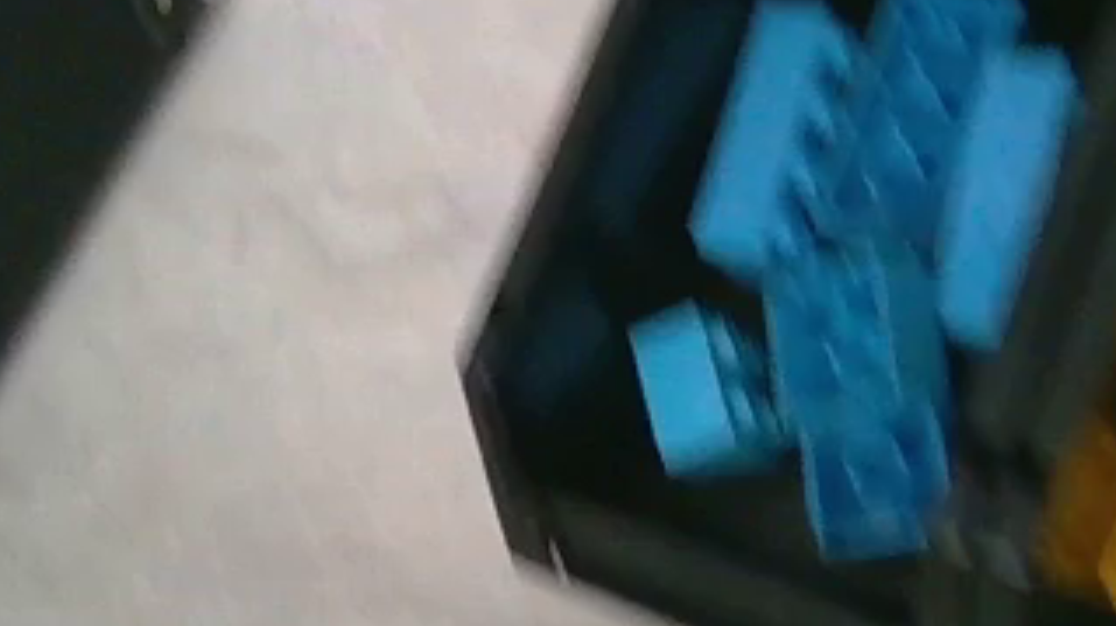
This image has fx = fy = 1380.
Query: Given a maximum jaw aperture of 47 mm, is the blue brick at pixel <802, 57> too wide to be grasped between the jaws?
Result: No.
Query: What camera-frame translation would place the blue brick at pixel <802, 57> exactly where the blue lego at pixel <1026, 106> is (left/right, up/down, forward/back)? (Unit: mm) A rough figure will do. Positive means right and down and forward.
Result: [44, 17, -33]
